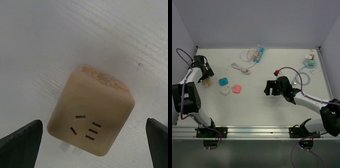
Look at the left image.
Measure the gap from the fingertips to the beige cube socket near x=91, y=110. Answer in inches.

0.4

